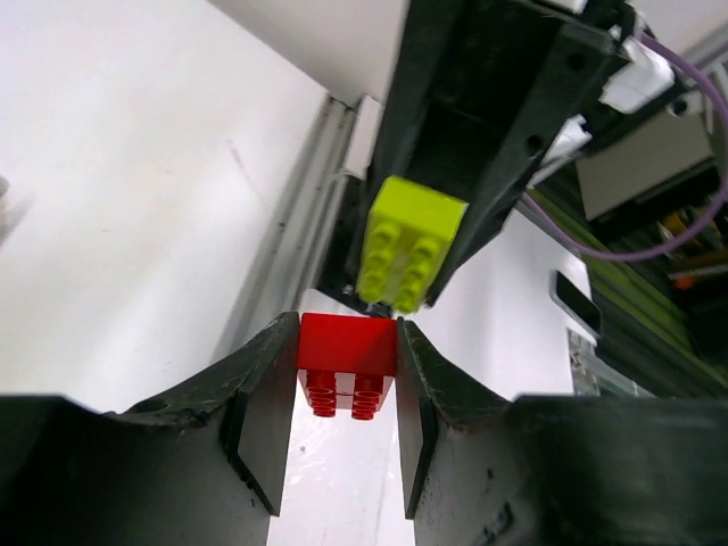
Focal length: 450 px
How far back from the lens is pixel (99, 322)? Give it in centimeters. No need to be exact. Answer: Roughly 37 centimeters from the viewpoint.
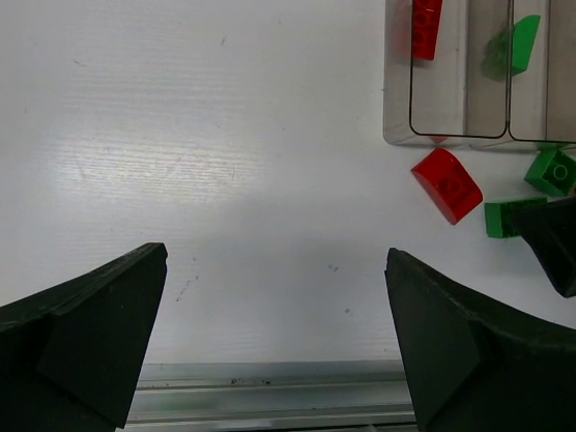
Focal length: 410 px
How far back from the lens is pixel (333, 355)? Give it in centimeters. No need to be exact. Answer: Roughly 36 centimeters from the viewpoint.
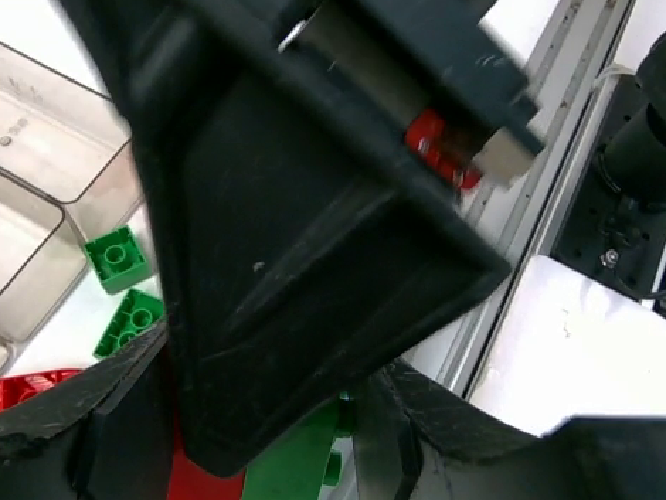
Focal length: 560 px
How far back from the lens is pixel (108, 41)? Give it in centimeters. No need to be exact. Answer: Roughly 8 centimeters from the viewpoint.
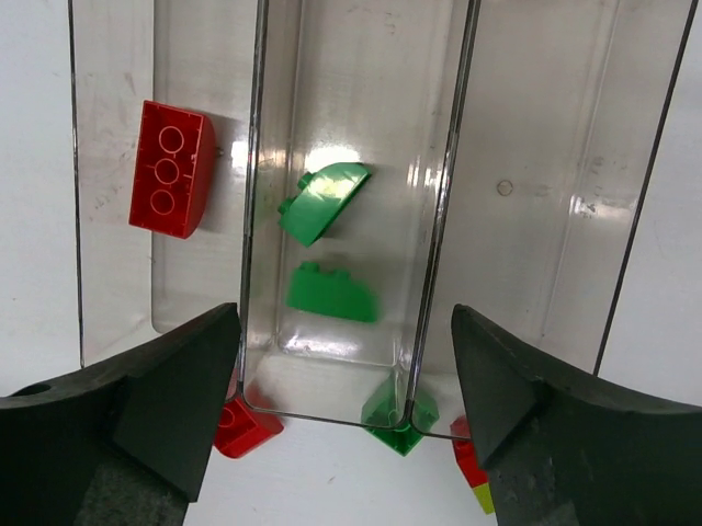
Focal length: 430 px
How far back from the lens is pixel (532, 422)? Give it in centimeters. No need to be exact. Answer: Roughly 8 centimeters from the viewpoint.
